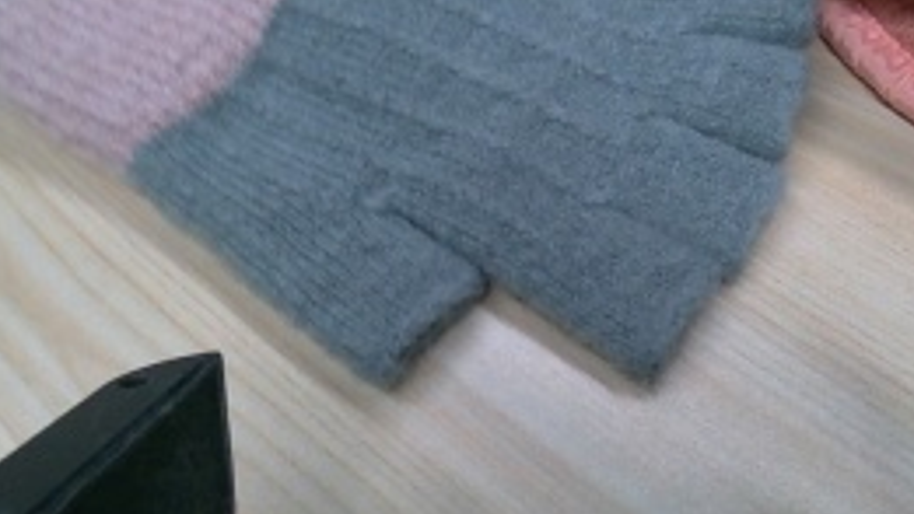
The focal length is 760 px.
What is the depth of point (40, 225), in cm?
14.4
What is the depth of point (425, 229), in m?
0.14
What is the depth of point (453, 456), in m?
0.12
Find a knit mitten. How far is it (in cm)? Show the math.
Location: (425, 110)
Endpoints: (44, 120), (777, 176)
Size in the image = sqrt((777 - 44)^2 + (176 - 120)^2) = 735 px
Real size: about 14.3 cm
Depth = focal length * real size / size in the image = 760 * 14.3 / 735 = 14.8 cm
